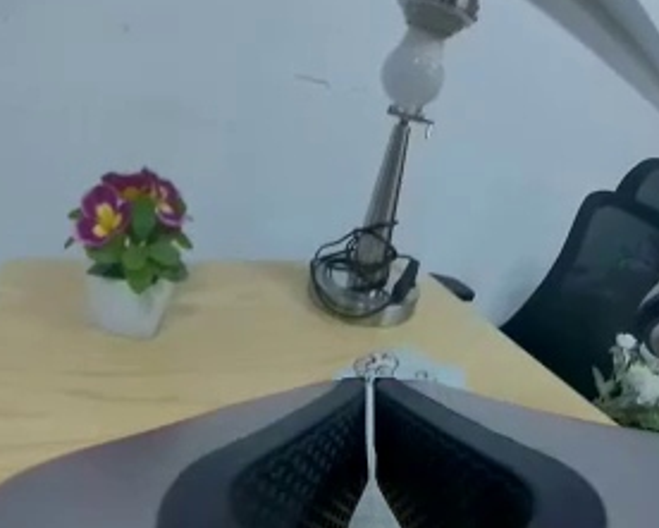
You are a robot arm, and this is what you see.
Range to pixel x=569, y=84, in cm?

Roughly 93.7 centimeters

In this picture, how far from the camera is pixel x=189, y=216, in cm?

Roughly 61.9 centimeters

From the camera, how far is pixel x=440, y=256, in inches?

Roughly 39.3 inches

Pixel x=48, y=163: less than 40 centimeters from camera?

No

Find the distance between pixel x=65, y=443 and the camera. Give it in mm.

Roughly 224 millimeters

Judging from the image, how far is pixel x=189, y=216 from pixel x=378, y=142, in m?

Roughly 0.405 meters

